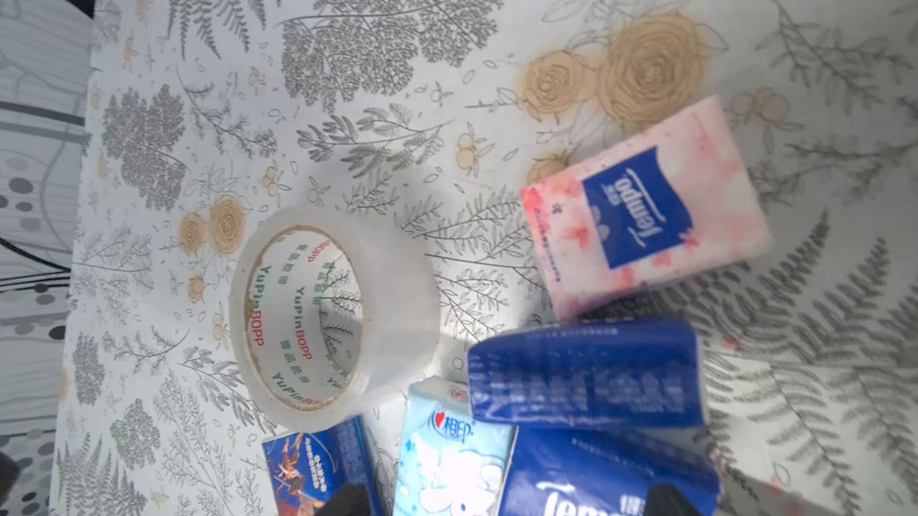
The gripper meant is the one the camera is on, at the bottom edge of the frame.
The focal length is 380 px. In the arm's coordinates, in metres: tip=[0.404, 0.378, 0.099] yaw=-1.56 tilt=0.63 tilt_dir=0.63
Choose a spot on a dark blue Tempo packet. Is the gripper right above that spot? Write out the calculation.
Dark blue Tempo packet: at (579, 515)
Going straight down, the gripper lands at: (562, 438)
Offset right in the image ~ 0.007 m
Offset up in the image ~ -0.024 m
Image right, in the arm's axes = (cos(yaw), sin(yaw)) = (cos(-1.56), sin(-1.56)) = (0.011, -1.000)
Image up, in the arm's axes = (-sin(yaw), cos(yaw)) = (1.000, 0.011)
Move = offset right * image right + offset up * image up = 0.007 * (0.011, -1.000) + (-0.024) * (1.000, 0.011) = (-0.024, -0.007) m
New position = tip + move = (0.404, 0.378) + (-0.024, -0.007) = (0.380, 0.371) m
Distance to move = sqrt((-0.024)**2 + (-0.007)**2) = 0.025 m
Lined up (within 0.02 m)? 0.025 >= 0.02, so no
